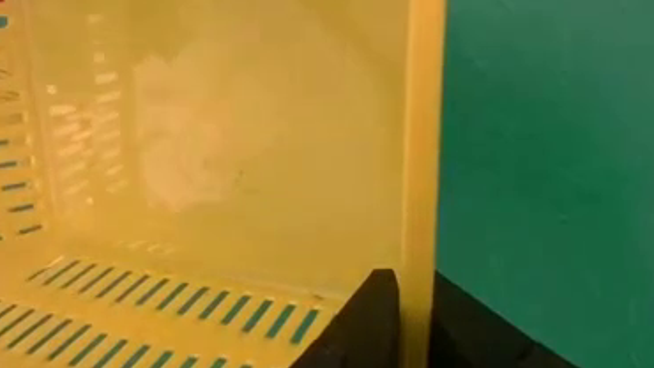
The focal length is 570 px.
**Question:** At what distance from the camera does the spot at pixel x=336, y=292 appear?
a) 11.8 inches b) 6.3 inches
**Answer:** b) 6.3 inches

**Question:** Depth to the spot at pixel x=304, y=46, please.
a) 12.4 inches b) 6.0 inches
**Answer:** b) 6.0 inches

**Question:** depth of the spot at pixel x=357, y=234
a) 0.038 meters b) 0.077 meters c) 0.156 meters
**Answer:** c) 0.156 meters

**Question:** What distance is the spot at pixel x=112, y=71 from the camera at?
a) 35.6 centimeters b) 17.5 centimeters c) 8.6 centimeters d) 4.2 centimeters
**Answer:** b) 17.5 centimeters

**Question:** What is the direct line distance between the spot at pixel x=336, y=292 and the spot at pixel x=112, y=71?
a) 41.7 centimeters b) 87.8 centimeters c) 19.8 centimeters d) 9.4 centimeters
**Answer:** d) 9.4 centimeters

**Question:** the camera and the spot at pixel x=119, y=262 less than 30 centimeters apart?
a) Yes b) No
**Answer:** a) Yes

